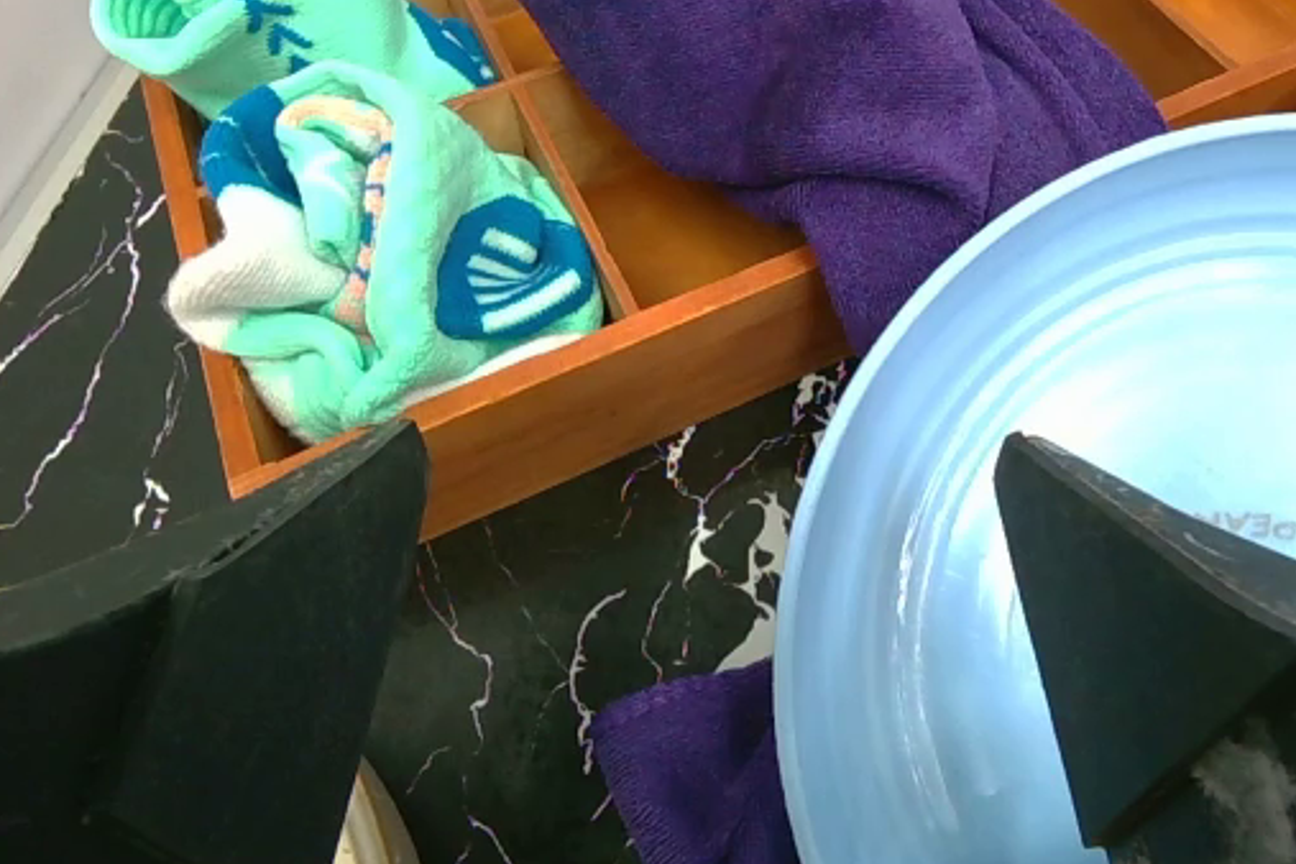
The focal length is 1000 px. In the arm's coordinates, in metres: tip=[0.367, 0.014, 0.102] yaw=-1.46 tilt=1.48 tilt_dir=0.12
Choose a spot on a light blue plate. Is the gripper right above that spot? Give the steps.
Light blue plate: pixel (1271, 318)
Spot straight below the gripper: (731, 653)
Offset right in the image ≈ 0.109 m
Offset up in the image ≈ 0.047 m
Image right, in the arm's axes = (cos(yaw), sin(yaw)) = (cos(-1.46), sin(-1.46)) = (0.111, -0.994)
Image up, in the arm's axes = (-sin(yaw), cos(yaw)) = (0.994, 0.111)
Move = offset right × image right + offset up × image up = 0.109 × (0.111, -0.994) + 0.047 × (0.994, 0.111) = (0.059, -0.103) m
Goal = tip + move = (0.367, 0.014) + (0.059, -0.103) = (0.426, -0.089) m
Distance to move = √(0.059² + (-0.103)²) = 0.119 m
Lined up (within 0.02 m)? 0.119 ≥ 0.02, so no
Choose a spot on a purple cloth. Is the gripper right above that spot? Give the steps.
Purple cloth: pixel (801, 42)
Spot straight below the gripper: (731, 653)
Offset right in the image ≈ 0.017 m
Offset up in the image ≈ 0.104 m
Image right, in the arm's axes = (cos(yaw), sin(yaw)) = (cos(-1.46), sin(-1.46)) = (0.111, -0.994)
Image up, in the arm's axes = (-sin(yaw), cos(yaw)) = (0.994, 0.111)
Move = offset right × image right + offset up × image up = 0.017 × (0.111, -0.994) + 0.104 × (0.994, 0.111) = (0.105, -0.005) m
Goal = tip + move = (0.367, 0.014) + (0.105, -0.005) = (0.472, 0.009) m
Distance to move = √(0.105² + (-0.005)²) = 0.105 m
Lined up (within 0.02 m)? 0.105 ≥ 0.02, so no
